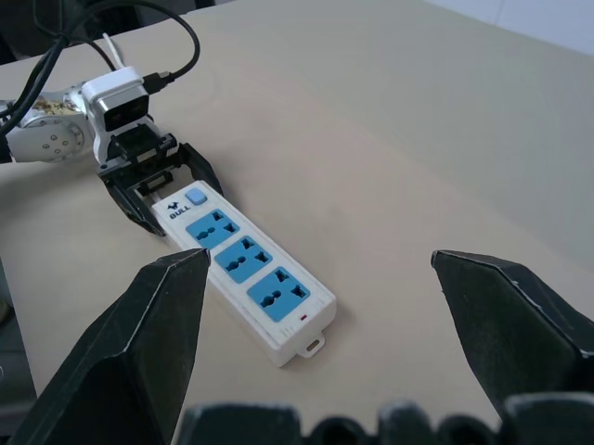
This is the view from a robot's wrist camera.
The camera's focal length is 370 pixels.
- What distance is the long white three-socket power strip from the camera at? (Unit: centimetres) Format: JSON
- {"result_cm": 24.7}
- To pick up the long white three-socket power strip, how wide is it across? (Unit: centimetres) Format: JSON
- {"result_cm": 5.5}
